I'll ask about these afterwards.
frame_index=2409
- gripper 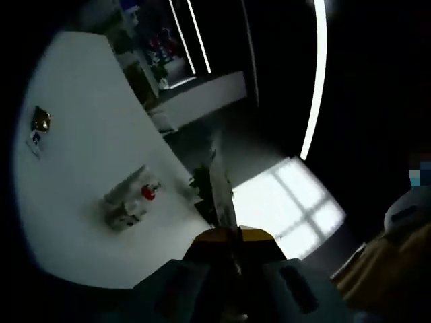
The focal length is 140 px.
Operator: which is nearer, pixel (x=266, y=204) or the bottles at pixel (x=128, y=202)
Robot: The bottles at pixel (x=128, y=202).
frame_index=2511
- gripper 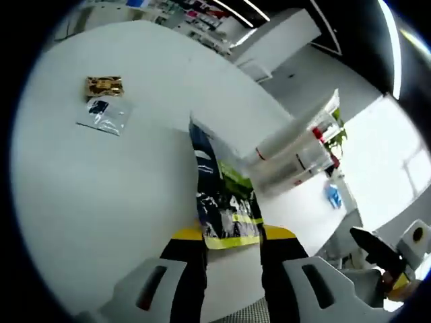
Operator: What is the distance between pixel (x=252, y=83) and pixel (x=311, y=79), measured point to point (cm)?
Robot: 227 cm.
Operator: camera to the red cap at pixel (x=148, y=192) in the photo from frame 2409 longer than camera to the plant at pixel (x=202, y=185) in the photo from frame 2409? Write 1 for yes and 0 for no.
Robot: 0
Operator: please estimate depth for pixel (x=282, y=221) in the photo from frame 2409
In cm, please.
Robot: 211 cm.
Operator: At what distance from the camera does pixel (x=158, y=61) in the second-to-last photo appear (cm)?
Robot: 338 cm.
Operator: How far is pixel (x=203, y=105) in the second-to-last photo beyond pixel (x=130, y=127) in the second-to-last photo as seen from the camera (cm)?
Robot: 214 cm.
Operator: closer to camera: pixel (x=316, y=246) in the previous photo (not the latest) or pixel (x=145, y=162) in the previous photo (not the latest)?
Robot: Pixel (x=145, y=162) in the previous photo (not the latest).
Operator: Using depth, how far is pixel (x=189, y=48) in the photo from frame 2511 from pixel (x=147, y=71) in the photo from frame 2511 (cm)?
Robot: 43 cm.
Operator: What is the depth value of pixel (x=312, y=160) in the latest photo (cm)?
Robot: 17 cm.
